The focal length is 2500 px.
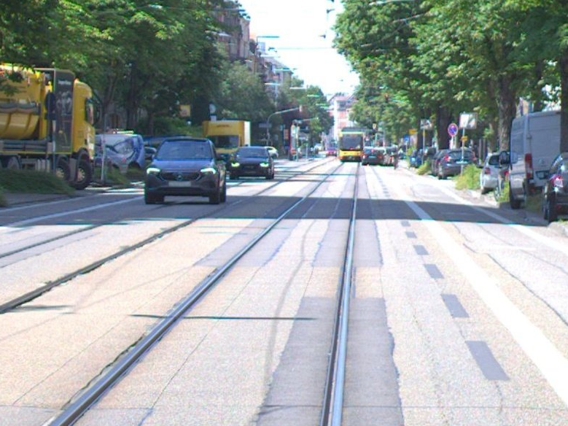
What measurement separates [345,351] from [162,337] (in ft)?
6.23

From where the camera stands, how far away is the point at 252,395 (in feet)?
49.9

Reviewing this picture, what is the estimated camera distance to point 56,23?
74837mm

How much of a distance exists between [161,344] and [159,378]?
287 centimetres

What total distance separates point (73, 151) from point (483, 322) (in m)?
58.3

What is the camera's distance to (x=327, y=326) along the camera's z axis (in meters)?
20.8

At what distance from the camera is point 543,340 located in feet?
64.7

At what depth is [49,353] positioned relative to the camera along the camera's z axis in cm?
1791

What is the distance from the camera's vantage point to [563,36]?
57.2 meters

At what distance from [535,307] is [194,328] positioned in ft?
14.4

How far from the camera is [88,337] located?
19213mm

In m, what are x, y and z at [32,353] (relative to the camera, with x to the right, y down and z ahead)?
(-1.79, 0.99, 17.89)

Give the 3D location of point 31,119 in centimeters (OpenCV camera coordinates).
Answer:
(-767, -283, 7636)

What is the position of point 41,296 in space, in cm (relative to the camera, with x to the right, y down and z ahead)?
(-236, 81, 2449)

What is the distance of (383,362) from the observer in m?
17.5

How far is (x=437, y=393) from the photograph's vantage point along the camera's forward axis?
15.4 meters
